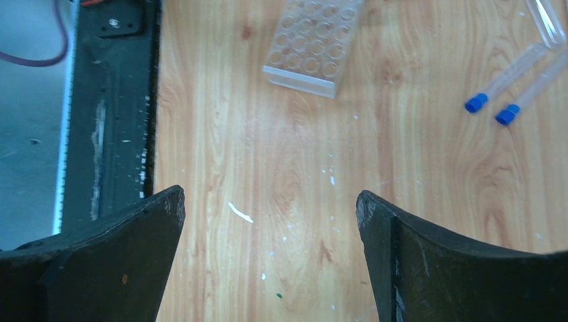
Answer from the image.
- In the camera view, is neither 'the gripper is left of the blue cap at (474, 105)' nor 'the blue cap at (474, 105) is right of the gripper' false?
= yes
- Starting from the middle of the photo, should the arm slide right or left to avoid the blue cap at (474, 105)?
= left
